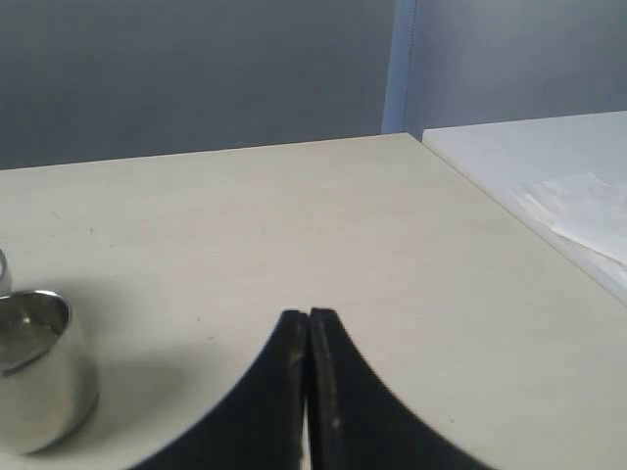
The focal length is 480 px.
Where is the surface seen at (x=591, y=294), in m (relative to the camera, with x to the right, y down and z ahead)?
(0.240, 0.068, 0.419)

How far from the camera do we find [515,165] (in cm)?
62.5

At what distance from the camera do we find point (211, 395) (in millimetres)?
326

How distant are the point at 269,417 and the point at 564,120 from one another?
82.5cm

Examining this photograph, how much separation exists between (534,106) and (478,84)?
0.197m

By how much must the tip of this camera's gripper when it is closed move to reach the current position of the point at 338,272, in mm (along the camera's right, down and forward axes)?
(25, 21, 320)

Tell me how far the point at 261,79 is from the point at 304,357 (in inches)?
33.07

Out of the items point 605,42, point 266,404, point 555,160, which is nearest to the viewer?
point 266,404

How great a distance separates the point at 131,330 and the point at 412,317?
0.726 ft

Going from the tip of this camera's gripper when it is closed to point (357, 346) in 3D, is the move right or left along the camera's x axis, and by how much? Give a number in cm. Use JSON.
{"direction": "right", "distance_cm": 3.4}

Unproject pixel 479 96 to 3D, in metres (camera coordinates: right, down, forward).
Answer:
(0.381, -0.270, 1.106)

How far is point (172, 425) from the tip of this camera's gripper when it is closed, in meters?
0.229

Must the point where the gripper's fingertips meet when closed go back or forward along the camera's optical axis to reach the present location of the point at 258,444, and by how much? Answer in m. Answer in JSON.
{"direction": "back", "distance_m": 0.056}

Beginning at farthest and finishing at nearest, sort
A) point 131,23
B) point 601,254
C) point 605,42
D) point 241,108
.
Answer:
point 605,42
point 241,108
point 131,23
point 601,254

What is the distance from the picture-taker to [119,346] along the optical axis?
361 millimetres

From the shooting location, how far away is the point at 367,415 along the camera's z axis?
7.3cm

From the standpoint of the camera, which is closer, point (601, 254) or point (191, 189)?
point (601, 254)

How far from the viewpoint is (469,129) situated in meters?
0.732

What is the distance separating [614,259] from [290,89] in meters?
0.631

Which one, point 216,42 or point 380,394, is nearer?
point 380,394

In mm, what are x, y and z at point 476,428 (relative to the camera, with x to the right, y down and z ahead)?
(104, 135, 308)

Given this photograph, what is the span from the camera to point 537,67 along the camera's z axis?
1.132 meters

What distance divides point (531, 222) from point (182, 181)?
15.69 inches

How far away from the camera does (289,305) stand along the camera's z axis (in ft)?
1.317

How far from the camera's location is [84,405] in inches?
11.59

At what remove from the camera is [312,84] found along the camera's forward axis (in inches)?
36.36

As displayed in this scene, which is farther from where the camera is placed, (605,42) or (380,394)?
(605,42)
